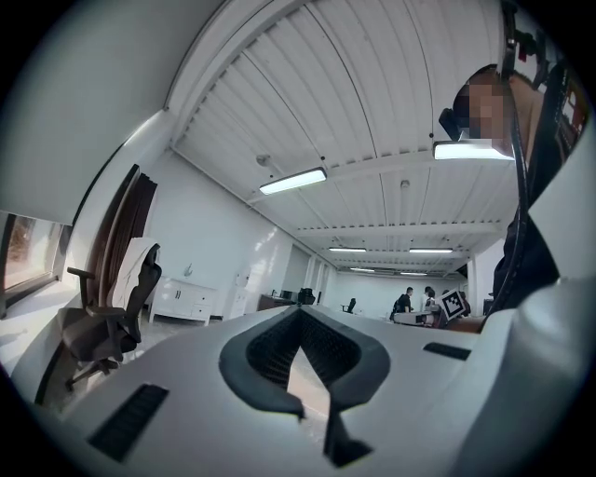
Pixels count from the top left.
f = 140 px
1. Give me the depth of the cabinet located at (182, 300).
Maybe 178 cm.
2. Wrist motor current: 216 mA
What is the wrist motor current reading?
216 mA
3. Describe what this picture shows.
A wide fisheye view from a gripper with black jaws shows a white room with office chairs, white cabinets, a person close by on the right and more people in the background.
4. Estimate the distance that separates the cabinet located at (182, 300) and pixel (256, 250).
About 212 cm, straight-line.
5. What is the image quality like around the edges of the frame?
The view is strongly curved by a fisheye lens and fades to black at the corners.
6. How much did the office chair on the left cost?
Can't tell from the photo
